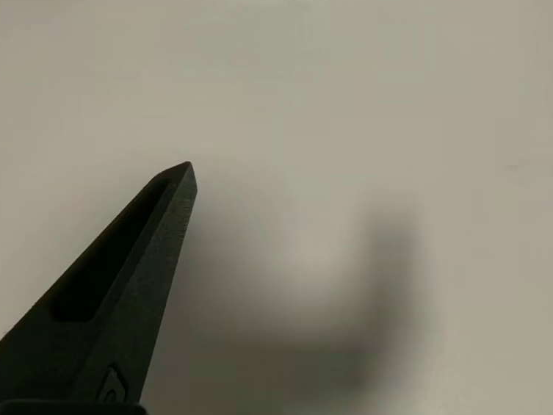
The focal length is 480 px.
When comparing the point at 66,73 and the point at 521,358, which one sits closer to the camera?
the point at 521,358

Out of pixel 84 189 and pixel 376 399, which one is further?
pixel 84 189

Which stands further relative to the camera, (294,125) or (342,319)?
(294,125)

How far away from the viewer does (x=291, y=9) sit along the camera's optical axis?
0.913 ft

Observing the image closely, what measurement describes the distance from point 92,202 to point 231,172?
6.4cm

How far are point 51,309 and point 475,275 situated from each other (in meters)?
0.186

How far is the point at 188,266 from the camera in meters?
0.215

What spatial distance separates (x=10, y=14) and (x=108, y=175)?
0.117 meters

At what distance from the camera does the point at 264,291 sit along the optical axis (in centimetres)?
21.0

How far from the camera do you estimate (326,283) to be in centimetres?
21.2

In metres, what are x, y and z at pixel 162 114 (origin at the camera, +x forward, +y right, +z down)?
(0.247, -0.056, -0.047)

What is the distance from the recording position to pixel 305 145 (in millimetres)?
241

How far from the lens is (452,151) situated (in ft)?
0.788

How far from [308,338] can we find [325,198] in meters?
0.066

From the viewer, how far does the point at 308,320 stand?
0.205 meters

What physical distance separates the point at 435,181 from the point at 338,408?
4.60 inches

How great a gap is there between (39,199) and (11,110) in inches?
2.07

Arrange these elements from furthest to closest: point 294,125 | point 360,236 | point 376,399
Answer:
point 294,125 → point 360,236 → point 376,399

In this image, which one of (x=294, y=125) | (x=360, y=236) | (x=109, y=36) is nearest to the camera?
(x=360, y=236)

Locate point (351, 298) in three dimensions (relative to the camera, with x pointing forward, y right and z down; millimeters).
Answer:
(209, 33, 40)

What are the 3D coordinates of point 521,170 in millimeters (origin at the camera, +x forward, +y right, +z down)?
(237, 129, -20)

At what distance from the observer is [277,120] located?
247mm

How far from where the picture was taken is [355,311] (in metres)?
0.207
